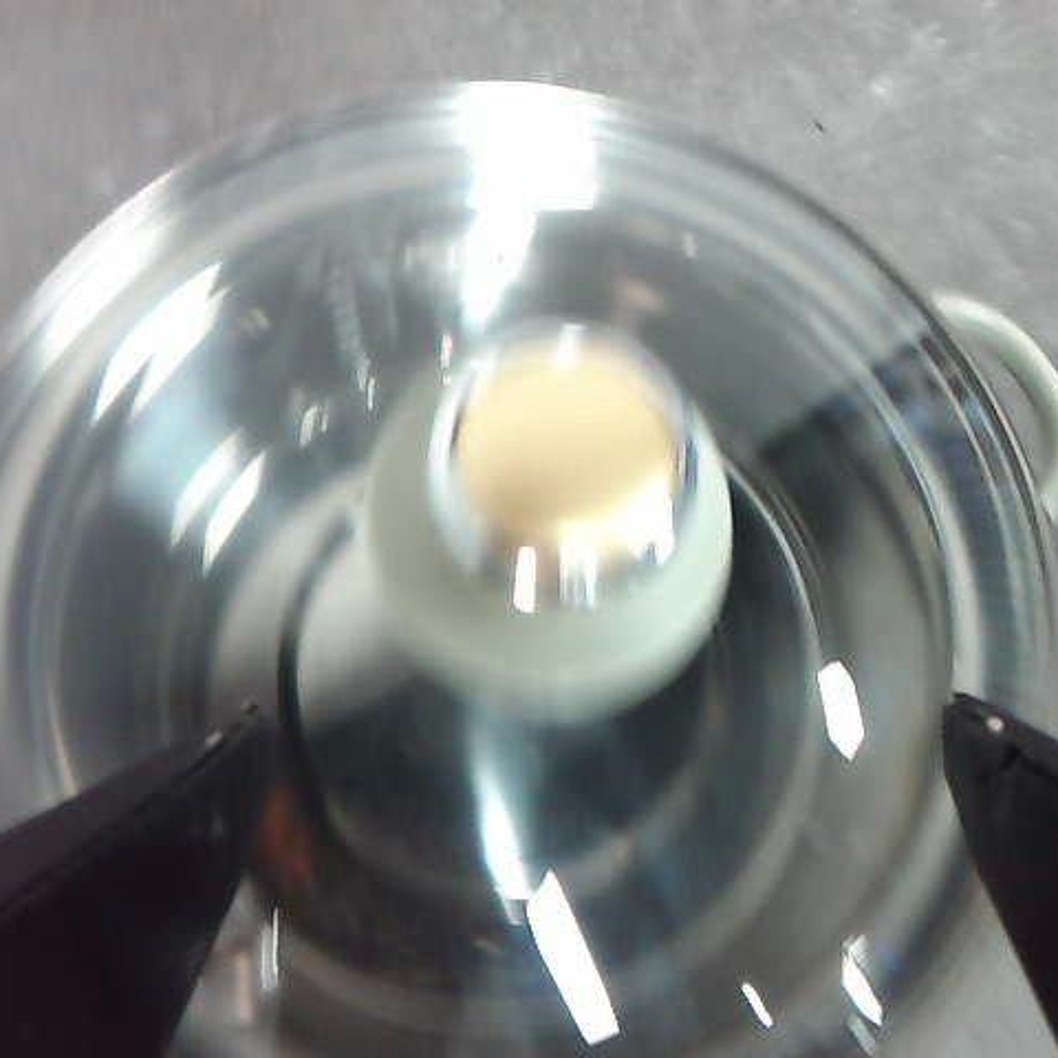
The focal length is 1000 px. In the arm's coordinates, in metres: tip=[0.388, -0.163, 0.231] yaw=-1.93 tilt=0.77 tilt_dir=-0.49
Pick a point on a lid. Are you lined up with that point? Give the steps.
Lid: at (468, 428)
Spot straight below the gripper: (538, 861)
Error right in the picture: about -0.022 m
Error up in the picture: about 0.058 m
Picture right, in the arm's axes = (cos(yaw), sin(yaw)) = (cos(-1.93), sin(-1.93)) = (-0.352, -0.936)
Picture up, in the arm's axes = (-sin(yaw), cos(yaw)) = (0.936, -0.352)
Move = error right * picture right + error up * picture up = -0.022 * (-0.352, -0.936) + 0.058 * (0.936, -0.352) = (0.062, 0.000) m
Goal = tip + move = (0.388, -0.163) + (0.062, 0.000) = (0.450, -0.163) m
Length of the move = sqrt(0.062^2 + 0.000^2) = 0.062 m
Lined up (within 0.02 m)? 0.062 >= 0.02, so no
